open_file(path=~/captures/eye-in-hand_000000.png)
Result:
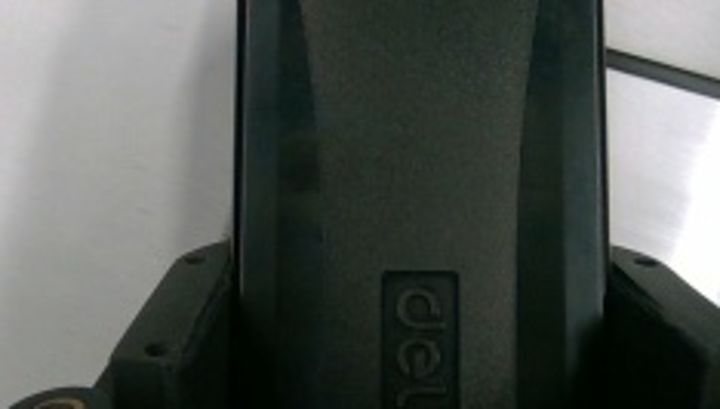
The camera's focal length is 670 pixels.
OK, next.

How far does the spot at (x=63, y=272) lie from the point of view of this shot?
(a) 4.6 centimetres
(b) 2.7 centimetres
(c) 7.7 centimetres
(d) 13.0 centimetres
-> d
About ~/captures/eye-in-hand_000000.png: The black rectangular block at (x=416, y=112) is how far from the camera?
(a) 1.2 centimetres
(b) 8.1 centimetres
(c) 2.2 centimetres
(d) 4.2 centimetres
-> b
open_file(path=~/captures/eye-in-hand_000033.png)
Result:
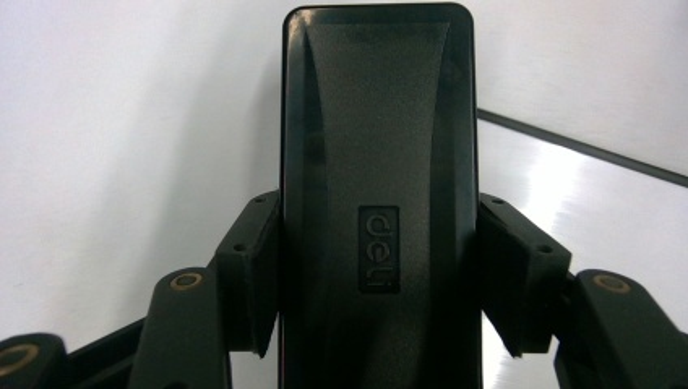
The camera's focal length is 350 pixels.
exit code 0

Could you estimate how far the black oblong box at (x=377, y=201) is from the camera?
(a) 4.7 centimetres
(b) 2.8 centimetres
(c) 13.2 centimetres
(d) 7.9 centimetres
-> d
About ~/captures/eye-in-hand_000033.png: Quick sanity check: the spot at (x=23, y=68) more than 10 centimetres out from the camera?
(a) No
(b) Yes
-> b
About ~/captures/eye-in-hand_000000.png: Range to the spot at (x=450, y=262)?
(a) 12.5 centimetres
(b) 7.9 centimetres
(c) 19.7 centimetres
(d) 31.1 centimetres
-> b
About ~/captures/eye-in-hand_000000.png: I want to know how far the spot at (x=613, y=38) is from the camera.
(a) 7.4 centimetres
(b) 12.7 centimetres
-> b
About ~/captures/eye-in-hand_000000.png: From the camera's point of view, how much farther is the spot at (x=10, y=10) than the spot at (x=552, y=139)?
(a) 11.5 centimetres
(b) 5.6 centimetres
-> b
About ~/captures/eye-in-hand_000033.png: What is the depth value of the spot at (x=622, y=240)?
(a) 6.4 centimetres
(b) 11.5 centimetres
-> b
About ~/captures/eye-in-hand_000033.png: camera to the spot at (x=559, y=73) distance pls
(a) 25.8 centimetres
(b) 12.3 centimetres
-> b
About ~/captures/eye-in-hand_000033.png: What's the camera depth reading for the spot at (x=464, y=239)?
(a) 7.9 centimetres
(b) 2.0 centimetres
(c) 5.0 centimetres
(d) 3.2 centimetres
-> a
